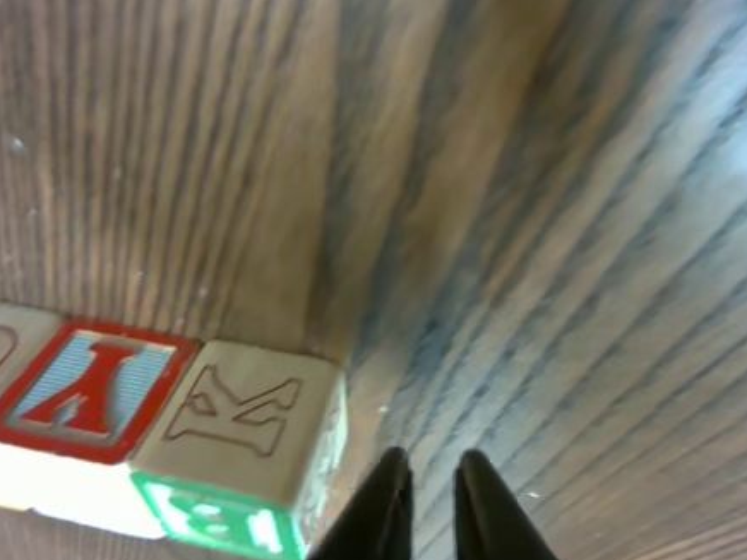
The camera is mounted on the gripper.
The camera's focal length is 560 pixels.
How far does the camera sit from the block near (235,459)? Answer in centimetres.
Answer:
About 10.2 centimetres
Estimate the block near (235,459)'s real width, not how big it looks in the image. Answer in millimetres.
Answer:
About 35 millimetres
